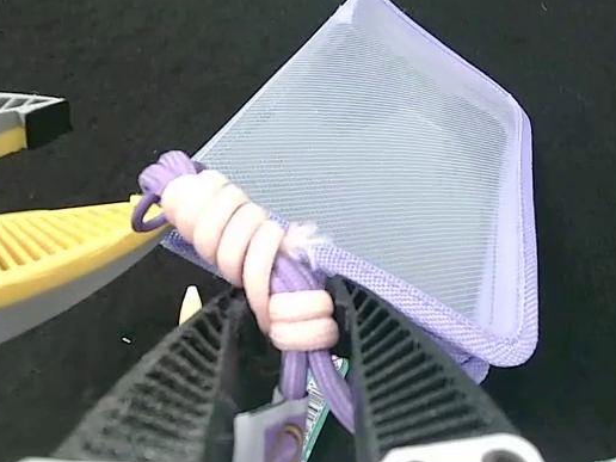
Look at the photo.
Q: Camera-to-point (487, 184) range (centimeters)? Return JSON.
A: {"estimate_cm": 27.7}
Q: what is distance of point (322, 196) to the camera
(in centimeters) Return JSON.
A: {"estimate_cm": 23.0}
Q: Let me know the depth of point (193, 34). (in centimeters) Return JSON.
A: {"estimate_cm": 35.1}
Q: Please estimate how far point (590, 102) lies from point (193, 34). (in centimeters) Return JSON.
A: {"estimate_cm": 25.1}
